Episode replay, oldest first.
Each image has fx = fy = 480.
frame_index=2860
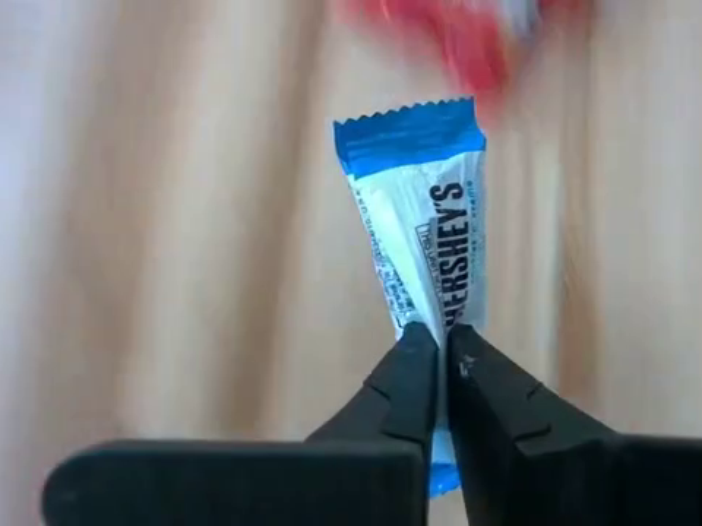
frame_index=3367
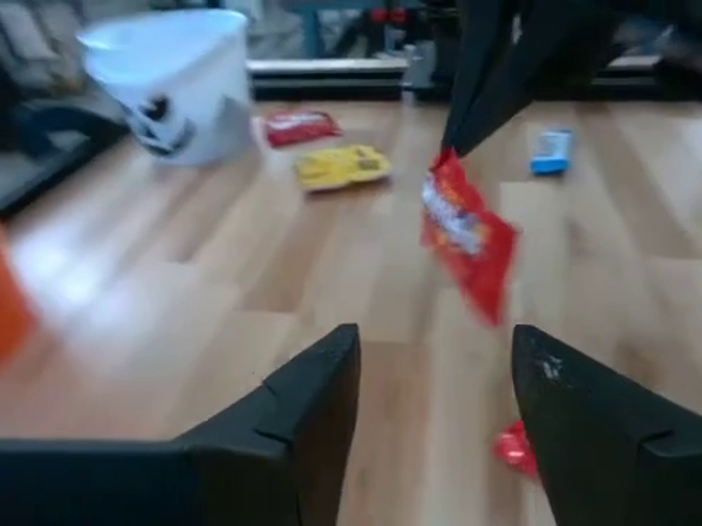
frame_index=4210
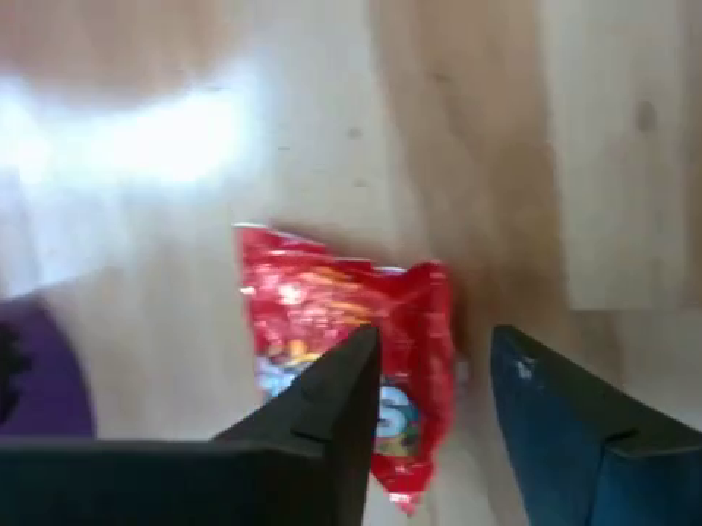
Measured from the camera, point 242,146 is 0.16 m away.
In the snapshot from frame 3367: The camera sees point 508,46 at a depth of 0.21 m.
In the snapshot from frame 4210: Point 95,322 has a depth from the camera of 0.24 m.
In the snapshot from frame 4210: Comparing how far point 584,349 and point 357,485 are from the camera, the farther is point 584,349.
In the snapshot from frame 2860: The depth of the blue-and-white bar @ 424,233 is 0.10 m.
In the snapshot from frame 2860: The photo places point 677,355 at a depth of 0.15 m.
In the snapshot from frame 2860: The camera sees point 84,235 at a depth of 0.16 m.
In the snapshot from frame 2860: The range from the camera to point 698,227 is 0.15 m.
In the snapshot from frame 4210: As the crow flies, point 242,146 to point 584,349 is 0.12 m.
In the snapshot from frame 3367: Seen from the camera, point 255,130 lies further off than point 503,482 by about 0.35 m.
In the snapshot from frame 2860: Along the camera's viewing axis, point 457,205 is 0.10 m out.
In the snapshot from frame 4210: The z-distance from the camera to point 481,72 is 0.11 m.
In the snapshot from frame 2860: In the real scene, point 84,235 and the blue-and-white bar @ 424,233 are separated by 0.12 m, point to point.
